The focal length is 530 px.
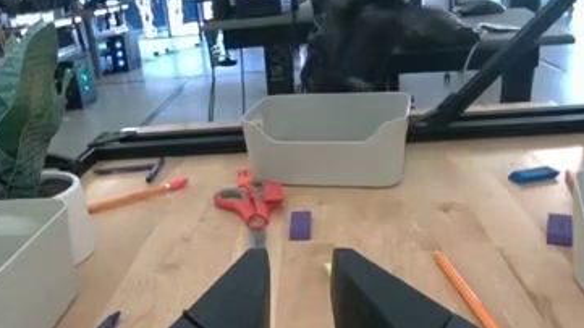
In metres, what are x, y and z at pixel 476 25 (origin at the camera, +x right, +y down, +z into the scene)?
(0.400, -0.303, 1.185)

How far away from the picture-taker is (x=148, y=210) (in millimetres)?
586

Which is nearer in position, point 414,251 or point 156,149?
point 414,251

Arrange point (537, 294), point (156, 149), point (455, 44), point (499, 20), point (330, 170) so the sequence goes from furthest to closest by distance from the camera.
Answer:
point (499, 20)
point (455, 44)
point (156, 149)
point (330, 170)
point (537, 294)

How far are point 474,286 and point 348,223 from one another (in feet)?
0.476

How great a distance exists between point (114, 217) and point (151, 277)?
0.502ft

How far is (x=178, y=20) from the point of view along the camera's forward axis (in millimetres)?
4383

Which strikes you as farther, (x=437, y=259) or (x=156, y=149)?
(x=156, y=149)

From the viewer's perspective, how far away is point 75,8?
13.559 ft

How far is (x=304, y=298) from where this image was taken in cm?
40.8

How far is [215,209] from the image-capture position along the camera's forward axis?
0.578m

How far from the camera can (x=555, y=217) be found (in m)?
0.501

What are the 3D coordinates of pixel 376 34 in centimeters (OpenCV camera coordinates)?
(9.6, -15.0, 62.2)

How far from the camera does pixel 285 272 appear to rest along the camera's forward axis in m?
0.446

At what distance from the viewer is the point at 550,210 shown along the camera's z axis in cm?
52.0

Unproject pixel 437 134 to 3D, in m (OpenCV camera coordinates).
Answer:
(0.201, -0.040, 0.746)

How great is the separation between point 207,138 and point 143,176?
0.133 meters

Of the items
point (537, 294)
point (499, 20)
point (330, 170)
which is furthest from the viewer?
point (499, 20)

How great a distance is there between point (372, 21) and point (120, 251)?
0.375m

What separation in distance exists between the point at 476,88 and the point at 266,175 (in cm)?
32.4

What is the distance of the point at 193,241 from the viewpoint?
20.08 inches

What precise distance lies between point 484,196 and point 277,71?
2.497 feet

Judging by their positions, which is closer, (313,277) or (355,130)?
(313,277)
